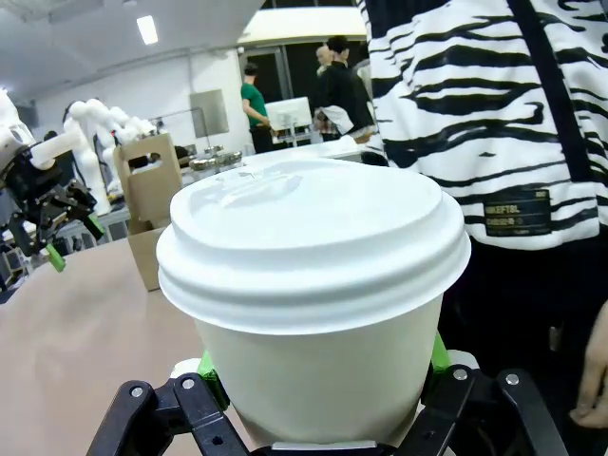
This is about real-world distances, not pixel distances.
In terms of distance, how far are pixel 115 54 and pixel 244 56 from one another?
8.150 feet

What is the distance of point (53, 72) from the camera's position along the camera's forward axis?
3796 mm

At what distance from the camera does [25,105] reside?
14.413ft

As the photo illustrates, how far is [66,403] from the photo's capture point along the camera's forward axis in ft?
0.879

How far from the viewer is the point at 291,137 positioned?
5.194 metres

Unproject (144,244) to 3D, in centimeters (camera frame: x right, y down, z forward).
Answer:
(-23.4, 1.4, 47.3)

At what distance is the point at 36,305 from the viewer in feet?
1.634

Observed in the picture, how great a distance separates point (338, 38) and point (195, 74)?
3.944m

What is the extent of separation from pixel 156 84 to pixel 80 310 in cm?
619.1

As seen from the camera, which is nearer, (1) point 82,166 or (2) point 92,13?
(1) point 82,166

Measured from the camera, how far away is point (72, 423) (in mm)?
241

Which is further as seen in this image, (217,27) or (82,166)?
(217,27)

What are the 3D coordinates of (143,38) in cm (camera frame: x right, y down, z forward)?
(-224.2, -274.6, 392.3)

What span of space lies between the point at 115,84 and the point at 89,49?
175.1cm

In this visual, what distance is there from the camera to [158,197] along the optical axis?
54.1 cm

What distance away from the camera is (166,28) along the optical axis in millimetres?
3770

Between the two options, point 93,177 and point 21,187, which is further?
point 93,177
